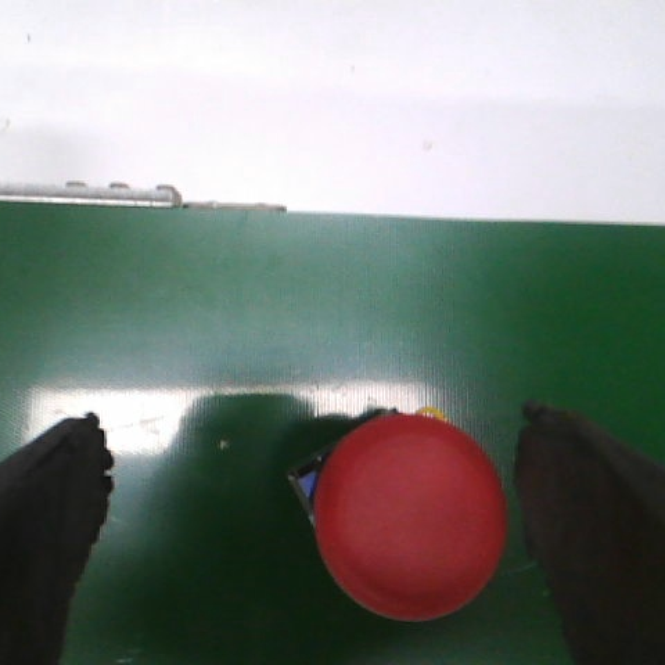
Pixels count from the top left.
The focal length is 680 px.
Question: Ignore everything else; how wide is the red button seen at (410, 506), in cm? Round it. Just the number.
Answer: 4

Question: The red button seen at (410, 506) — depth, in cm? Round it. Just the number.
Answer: 13

